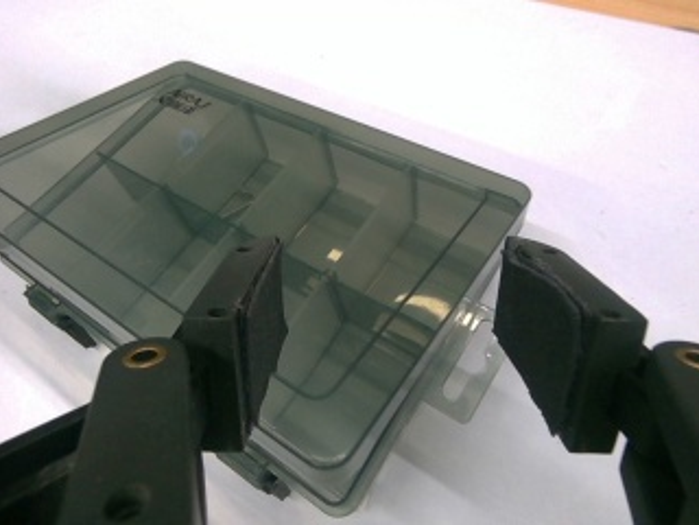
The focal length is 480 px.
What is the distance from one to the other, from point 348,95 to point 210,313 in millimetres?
245

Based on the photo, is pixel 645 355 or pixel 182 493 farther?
pixel 645 355

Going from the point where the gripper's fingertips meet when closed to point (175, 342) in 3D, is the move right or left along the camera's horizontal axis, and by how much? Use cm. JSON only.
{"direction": "left", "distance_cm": 3.8}

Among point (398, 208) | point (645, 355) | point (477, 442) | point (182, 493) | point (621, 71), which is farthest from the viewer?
point (621, 71)

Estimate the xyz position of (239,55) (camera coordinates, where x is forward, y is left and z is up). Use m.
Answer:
(0.332, 0.077, 0.145)

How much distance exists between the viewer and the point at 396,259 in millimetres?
226

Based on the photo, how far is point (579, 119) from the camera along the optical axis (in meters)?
0.263

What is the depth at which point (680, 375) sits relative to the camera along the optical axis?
0.218ft

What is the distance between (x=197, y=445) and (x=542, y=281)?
0.216ft

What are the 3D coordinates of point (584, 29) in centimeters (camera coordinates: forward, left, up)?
(30.2, -15.1, 15.0)

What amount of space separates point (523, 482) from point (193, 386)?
14.9 cm

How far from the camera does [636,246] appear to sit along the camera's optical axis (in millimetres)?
218

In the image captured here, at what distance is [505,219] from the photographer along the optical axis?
190mm

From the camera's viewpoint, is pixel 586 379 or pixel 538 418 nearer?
pixel 586 379

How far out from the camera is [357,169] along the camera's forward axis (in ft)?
0.764

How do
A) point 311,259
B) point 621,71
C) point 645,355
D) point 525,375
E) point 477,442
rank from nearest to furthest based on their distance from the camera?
1. point 645,355
2. point 525,375
3. point 477,442
4. point 311,259
5. point 621,71

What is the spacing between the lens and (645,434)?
0.070 meters

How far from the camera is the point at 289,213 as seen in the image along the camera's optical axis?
0.227m

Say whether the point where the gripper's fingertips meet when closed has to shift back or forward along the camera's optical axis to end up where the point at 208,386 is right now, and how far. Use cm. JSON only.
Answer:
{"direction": "back", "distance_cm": 3.4}

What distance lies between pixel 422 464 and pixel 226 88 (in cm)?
20.1

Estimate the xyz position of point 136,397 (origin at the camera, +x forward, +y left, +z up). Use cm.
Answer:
(6.4, 2.9, -1.8)

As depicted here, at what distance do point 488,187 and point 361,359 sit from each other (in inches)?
3.51

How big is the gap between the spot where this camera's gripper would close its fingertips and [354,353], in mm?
97

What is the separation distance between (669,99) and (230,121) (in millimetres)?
241

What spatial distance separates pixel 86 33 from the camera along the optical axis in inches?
14.49

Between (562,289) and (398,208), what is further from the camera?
(398,208)

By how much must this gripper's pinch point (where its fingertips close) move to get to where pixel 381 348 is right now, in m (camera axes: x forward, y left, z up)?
(0.092, -0.004, -0.029)
